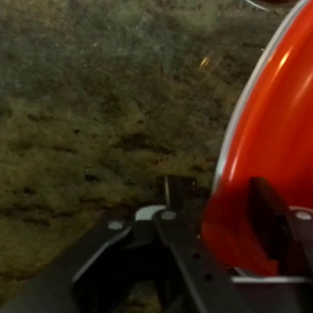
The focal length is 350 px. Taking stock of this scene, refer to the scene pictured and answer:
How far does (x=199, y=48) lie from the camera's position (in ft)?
0.768

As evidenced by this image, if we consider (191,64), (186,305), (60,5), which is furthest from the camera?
(191,64)

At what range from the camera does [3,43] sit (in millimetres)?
214

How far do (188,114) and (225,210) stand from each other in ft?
0.333

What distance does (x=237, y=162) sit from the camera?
0.488 ft

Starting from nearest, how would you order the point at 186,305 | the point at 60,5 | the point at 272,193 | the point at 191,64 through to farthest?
the point at 186,305
the point at 272,193
the point at 60,5
the point at 191,64

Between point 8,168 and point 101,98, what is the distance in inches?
3.03

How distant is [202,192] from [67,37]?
0.138m

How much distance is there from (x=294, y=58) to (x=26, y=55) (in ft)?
0.510

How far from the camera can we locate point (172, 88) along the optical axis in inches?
9.32

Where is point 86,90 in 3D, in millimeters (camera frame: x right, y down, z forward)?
(-45, -42, 228)

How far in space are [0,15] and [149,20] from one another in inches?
3.52

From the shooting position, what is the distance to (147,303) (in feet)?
0.887

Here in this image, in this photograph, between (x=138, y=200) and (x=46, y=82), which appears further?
(x=138, y=200)

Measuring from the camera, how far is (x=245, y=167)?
15.5cm

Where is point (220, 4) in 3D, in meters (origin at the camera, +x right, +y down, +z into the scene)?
(0.041, -0.097, 0.230)

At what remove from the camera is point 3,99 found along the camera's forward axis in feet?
0.725

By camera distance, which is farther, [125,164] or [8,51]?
[125,164]

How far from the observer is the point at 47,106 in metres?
0.226

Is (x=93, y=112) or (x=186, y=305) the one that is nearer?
(x=186, y=305)

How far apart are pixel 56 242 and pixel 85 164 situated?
61 millimetres

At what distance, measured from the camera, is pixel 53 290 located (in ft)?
0.289

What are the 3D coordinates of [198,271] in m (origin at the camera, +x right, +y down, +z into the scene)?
(0.011, 0.029, 0.090)
